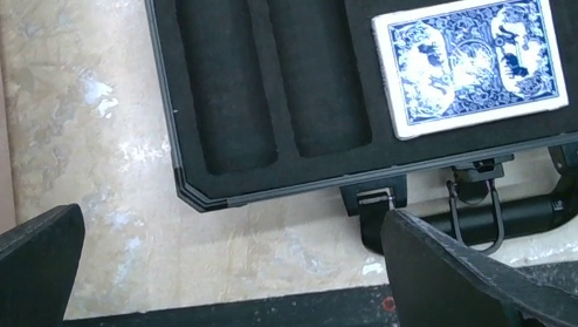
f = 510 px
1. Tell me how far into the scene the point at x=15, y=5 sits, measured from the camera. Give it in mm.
That's 328 mm.
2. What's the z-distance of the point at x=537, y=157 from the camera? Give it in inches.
13 in or so.
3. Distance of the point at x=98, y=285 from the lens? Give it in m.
Maybe 0.33 m.
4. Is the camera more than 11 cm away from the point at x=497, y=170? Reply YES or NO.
YES
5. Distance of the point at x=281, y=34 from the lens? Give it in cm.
I'd say 30 cm.
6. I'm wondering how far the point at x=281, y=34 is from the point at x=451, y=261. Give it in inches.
I'd say 9 in.
